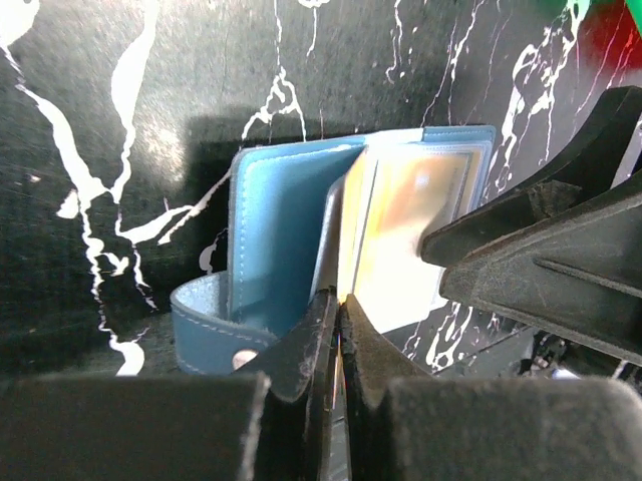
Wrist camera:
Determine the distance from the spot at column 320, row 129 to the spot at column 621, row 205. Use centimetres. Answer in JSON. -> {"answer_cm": 10.7}
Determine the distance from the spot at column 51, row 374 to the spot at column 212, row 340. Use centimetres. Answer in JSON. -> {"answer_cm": 5.2}
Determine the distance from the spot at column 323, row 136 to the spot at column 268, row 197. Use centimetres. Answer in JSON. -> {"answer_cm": 3.4}
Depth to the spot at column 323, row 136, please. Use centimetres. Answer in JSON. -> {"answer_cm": 15.9}
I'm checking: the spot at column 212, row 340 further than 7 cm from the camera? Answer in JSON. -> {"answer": true}
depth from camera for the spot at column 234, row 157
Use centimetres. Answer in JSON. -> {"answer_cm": 13.5}
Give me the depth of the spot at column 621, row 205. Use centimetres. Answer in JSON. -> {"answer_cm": 14.0}
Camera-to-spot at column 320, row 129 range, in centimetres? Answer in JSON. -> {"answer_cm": 15.7}
